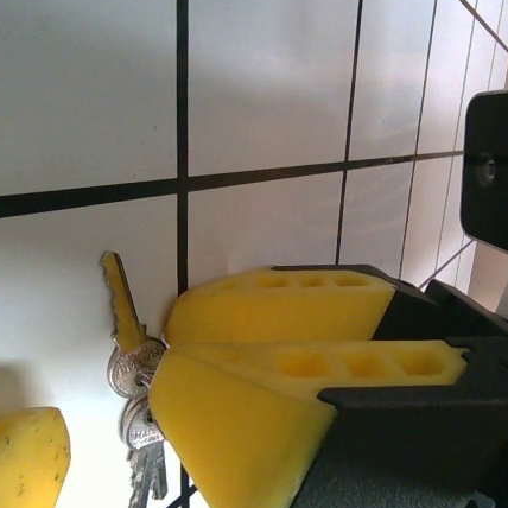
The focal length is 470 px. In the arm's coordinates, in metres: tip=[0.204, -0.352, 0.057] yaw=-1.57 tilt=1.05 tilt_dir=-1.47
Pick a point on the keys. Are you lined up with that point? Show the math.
Keys: pixel (132, 367)
Going straight down, the gripper lands at: (294, 432)
Error right in the image ≈ 0.002 m
Error up in the image ≈ -0.002 m
Image right, in the arm's axes = (cos(yaw), sin(yaw)) = (cos(-1.57), sin(-1.57)) = (0.001, -1.000)
Image up, in the arm's axes = (-sin(yaw), cos(yaw)) = (1.000, 0.001)
Move = error right · image right + error up · image up = 0.002 · (0.001, -1.000) + (-0.002) · (1.000, 0.001) = (-0.002, -0.002) m
Target = tip + move = (0.204, -0.352) + (-0.002, -0.002) = (0.202, -0.354) m
Length of the move = √((-0.002)² + (-0.002)²) = 0.003 m
Lined up (within 0.02 m)? 0.003 < 0.02, so yes
